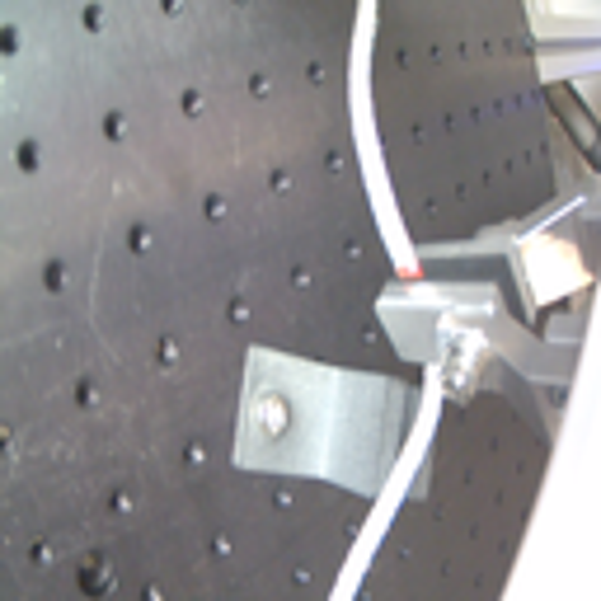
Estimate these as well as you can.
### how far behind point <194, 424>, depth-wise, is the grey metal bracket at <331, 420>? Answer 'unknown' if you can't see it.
Approx. 2.5 cm

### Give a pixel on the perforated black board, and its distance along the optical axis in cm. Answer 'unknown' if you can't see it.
<143, 213>, 13.1 cm

